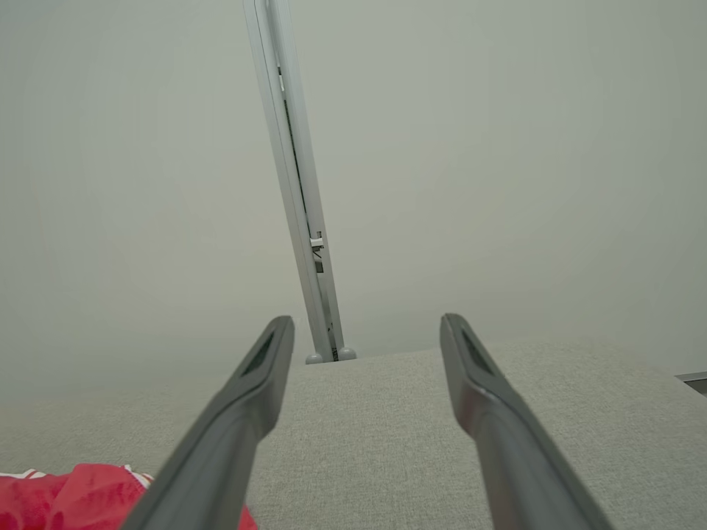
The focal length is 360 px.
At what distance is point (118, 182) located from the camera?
700mm

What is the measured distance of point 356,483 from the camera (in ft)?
0.889

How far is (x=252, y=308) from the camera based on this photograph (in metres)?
0.762

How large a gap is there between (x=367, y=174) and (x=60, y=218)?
600mm

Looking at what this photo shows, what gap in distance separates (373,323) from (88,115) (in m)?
0.662

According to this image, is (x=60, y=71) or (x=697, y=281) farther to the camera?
(x=697, y=281)

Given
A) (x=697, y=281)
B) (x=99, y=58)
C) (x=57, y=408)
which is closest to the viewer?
(x=57, y=408)

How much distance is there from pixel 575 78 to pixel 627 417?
599 millimetres

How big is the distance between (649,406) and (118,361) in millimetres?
930

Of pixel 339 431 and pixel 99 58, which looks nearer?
pixel 339 431

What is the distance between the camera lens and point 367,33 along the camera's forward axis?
64.7 centimetres

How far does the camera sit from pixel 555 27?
634mm

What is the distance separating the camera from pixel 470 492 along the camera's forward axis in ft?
0.825

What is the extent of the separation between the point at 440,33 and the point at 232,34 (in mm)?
354

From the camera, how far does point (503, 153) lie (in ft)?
2.255

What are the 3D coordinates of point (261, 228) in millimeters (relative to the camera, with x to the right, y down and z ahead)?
(-180, -70, 723)

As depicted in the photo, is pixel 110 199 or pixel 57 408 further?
pixel 110 199

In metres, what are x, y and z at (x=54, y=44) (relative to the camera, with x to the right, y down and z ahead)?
(-0.514, -0.380, 0.642)

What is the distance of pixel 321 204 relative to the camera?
720mm

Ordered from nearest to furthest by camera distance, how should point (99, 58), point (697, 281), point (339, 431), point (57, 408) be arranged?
point (339, 431) → point (57, 408) → point (99, 58) → point (697, 281)

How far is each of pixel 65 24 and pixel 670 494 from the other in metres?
0.999

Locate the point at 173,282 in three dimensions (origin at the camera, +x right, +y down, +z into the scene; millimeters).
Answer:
(-368, 36, 747)

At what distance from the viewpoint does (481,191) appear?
2.312 feet
